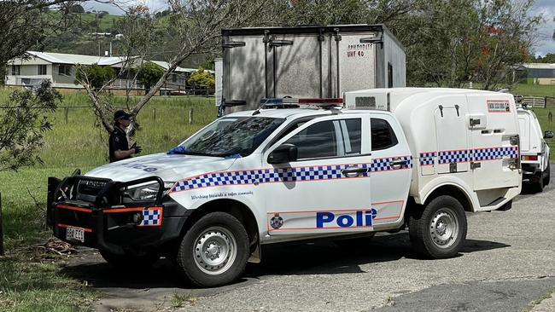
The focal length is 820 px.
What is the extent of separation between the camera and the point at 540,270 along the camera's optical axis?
896cm

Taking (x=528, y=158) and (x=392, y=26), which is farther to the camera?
(x=392, y=26)

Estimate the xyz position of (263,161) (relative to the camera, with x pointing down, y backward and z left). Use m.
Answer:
(0.06, -8.40, 0.15)

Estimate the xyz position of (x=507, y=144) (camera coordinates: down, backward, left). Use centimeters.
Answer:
(-15, -1037, -292)

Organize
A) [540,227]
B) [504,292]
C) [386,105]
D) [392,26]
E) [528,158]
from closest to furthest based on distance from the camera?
[504,292], [386,105], [540,227], [528,158], [392,26]

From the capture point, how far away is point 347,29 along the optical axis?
492 inches

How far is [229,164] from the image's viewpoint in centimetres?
821

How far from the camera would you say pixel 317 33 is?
12648mm

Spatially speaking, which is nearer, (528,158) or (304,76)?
(304,76)

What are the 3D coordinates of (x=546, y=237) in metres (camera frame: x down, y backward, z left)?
(1.14, -11.42, -3.77)

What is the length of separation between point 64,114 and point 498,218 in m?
26.4

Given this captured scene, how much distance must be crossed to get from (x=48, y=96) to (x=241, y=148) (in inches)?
148

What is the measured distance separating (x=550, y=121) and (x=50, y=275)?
1898 inches

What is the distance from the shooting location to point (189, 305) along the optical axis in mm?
7297

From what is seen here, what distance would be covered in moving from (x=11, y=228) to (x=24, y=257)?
1838 mm

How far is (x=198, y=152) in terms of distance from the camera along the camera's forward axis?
9016mm

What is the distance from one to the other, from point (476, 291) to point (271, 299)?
6.48ft

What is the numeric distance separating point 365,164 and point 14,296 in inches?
155

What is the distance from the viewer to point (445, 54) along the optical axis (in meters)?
30.7

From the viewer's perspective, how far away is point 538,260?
9.59 meters

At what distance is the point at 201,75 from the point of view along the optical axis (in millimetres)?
67688

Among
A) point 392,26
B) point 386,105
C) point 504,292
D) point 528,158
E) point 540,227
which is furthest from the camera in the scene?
point 392,26
